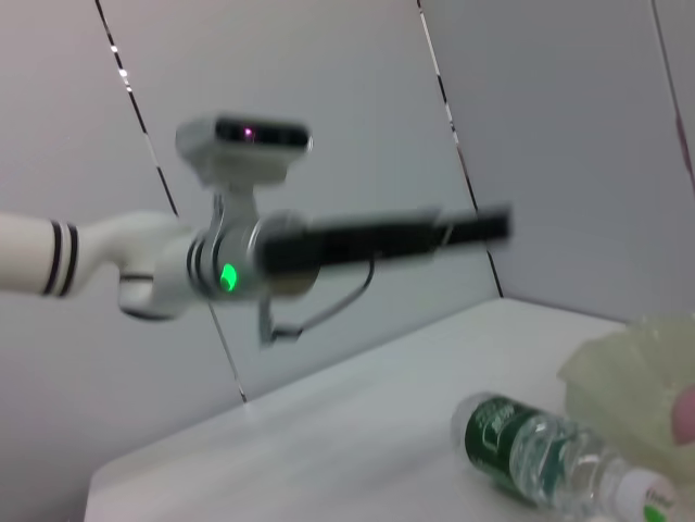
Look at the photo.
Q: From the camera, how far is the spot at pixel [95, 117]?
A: ~776 millimeters
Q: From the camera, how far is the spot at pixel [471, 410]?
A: ~506 millimeters
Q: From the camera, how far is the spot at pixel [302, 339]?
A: ~885 millimeters
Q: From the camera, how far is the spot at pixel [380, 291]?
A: ~915 millimeters
